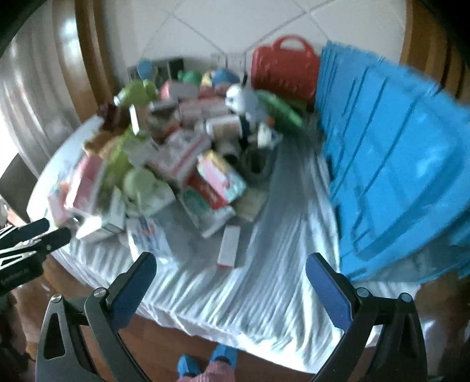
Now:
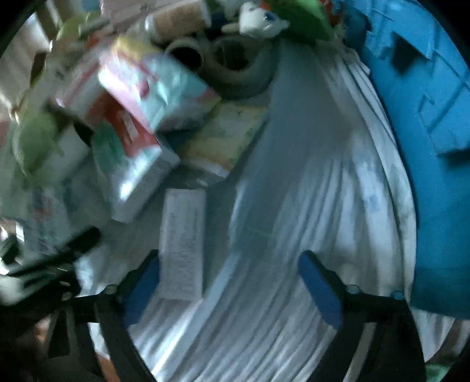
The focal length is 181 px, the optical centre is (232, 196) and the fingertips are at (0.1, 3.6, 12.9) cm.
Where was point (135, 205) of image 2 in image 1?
[213, 231]
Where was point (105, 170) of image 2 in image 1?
[194, 212]
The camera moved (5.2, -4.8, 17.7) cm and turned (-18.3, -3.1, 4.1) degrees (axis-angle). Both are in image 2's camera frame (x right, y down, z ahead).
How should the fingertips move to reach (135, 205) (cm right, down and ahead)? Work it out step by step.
In image 1: (213, 231)
Lens distortion: too large to triangulate
Depth ≈ 13.3 cm
Right of the camera ≈ -7.9 cm
Down from the camera ≈ 0.8 cm
From the fingertips = (right, down, depth) − fingertips = (-7.9, 0.8, 13.3) − (0.1, 3.6, 12.9) = (-8.0, -2.8, 0.4) cm
If I closed now, would that point be between the fingertips? no
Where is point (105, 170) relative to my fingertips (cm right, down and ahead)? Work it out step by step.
In image 1: (194, 212)
Lens distortion: too large to triangulate
Depth ≈ 13.3 cm
Right of the camera ≈ -11.6 cm
Down from the camera ≈ -2.3 cm
From the fingertips = (right, down, depth) − fingertips = (-11.6, -2.3, 13.3) − (0.1, 3.6, 12.9) = (-11.7, -5.9, 0.4) cm
If I closed now, would that point be between the fingertips? no
